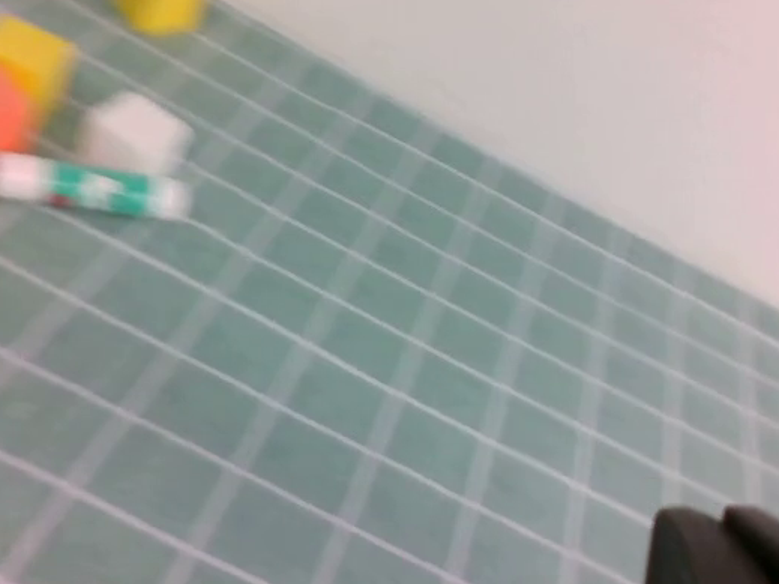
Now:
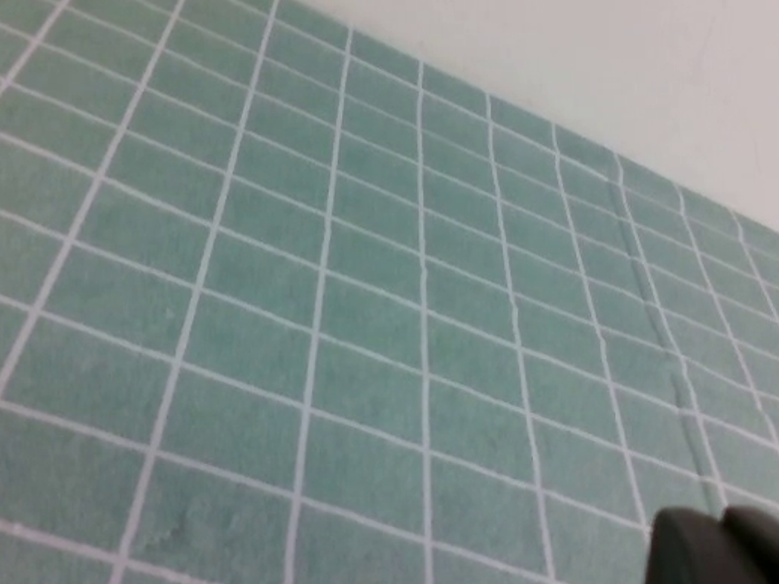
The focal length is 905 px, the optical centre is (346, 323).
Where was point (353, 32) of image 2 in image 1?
[553, 193]
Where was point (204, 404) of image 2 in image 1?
[370, 574]
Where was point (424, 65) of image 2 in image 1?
[619, 227]
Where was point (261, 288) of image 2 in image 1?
[434, 461]
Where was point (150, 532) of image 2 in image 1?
out of view
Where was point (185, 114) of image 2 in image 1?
[387, 281]
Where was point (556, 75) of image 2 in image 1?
[754, 247]
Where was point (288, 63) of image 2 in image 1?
[487, 228]
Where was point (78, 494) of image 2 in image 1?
out of view
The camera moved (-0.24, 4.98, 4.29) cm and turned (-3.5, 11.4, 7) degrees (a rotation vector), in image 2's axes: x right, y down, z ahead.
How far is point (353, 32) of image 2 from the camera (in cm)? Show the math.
Same point in image 1: (553, 193)
Lens distortion: small
With the camera's turn undone = (553, 193) rotated by (3.5, -11.4, -7) degrees = (351, 127)
Shift in y = 127 - 32 = 95 px
Pixels from centre = 127 - 323 = -196 px
Depth = (focal length · move down - pixels from centre · move ahead) / shift = (905 · 4.98 - (-196) · 4.29) / 95 = (4506.9 - (-840.84)) / 95 = 5347.74 / 95 = 56.3 cm
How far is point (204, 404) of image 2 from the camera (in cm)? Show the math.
Same point in image 1: (370, 574)
Lens distortion: small
With the camera's turn undone = (370, 574) rotated by (3.5, -11.4, -7) degrees = (217, 524)
Shift in y = 524 - 404 = 120 px
Pixels from centre = 524 - 323 = 201 px
Depth = (focal length · move down - pixels from centre · move ahead) / shift = (905 · 4.98 - 201 · 4.29) / 120 = (4506.9 - 862.29) / 120 = 3644.61 / 120 = 30.4 cm
